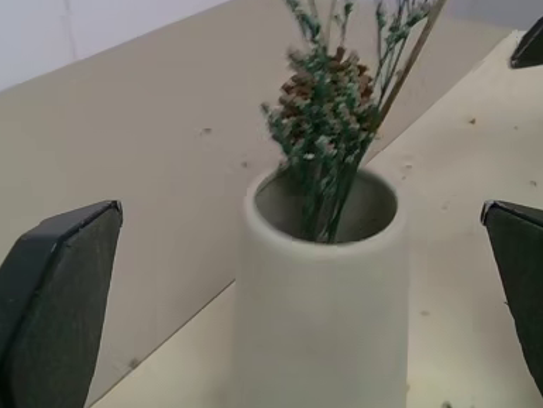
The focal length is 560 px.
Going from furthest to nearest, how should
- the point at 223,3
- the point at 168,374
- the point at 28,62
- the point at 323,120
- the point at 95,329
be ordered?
the point at 223,3, the point at 28,62, the point at 168,374, the point at 323,120, the point at 95,329

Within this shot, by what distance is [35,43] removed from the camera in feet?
1.963

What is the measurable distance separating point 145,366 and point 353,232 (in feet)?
0.522

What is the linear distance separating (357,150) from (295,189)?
0.028 metres

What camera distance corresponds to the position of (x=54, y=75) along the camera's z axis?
2.100ft

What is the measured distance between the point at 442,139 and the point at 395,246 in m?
0.338

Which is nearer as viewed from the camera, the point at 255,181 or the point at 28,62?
the point at 255,181

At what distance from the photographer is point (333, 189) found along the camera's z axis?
7.65 inches

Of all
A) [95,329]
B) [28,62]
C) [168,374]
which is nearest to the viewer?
[95,329]

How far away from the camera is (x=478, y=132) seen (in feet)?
1.623

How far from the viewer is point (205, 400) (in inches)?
11.17

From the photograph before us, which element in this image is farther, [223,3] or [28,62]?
[223,3]

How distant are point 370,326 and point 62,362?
0.129m

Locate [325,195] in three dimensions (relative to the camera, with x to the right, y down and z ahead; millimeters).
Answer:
(18, -3, 194)

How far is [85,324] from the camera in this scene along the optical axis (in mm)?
83

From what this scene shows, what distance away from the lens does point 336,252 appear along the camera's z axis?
168mm

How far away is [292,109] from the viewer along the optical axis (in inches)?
7.32

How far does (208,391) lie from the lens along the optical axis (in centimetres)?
28.7

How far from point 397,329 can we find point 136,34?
0.613m

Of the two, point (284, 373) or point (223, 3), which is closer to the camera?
point (284, 373)

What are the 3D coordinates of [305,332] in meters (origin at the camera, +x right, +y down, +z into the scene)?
(0.011, 0.041, 0.180)

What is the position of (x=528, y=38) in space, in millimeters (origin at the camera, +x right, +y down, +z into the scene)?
(138, -89, 298)

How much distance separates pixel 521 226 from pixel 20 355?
0.255 feet
